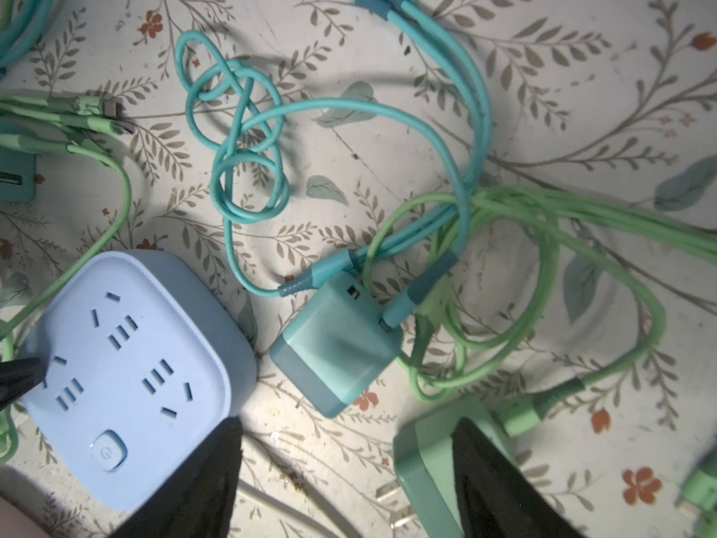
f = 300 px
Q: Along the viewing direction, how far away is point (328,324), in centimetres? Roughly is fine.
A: 12 cm.
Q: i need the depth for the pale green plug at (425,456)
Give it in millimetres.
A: 127 mm.
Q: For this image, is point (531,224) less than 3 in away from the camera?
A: No.
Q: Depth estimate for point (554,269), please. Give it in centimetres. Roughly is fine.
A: 13 cm.
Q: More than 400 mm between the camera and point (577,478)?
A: No.
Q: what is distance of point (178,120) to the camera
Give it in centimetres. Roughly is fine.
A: 16 cm.
